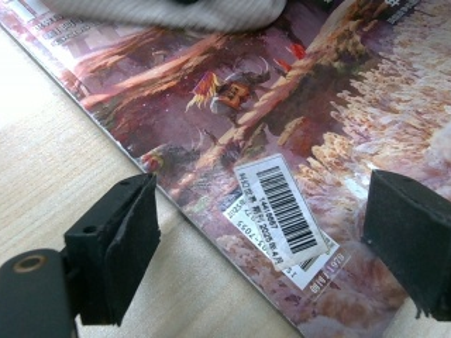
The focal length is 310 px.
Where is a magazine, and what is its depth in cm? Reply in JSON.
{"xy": [386, 85], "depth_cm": 13.6}
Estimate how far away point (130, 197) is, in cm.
7.7
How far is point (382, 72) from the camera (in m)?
0.139
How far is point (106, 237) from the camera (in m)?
0.064
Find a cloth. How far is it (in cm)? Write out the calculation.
Pixel: (221, 16)
Opposite edges: (76, 16), (278, 16)
Span in pixels = 278 - 76 = 202 px
Physical span ≈ 10.3 cm
Distance = focal length · physical span / span in pixels = 310 · 10.3 / 202 = 15.8 cm
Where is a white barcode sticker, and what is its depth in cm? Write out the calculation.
Pixel: (282, 217)
Opposite edges: (257, 161), (302, 261)
Span in pixels = √((302 - 257)² + (261 - 161)²) = 110 px
Physical span ≈ 4.0 cm
Distance = focal length · physical span / span in pixels = 310 · 4.0 / 110 = 11.3 cm
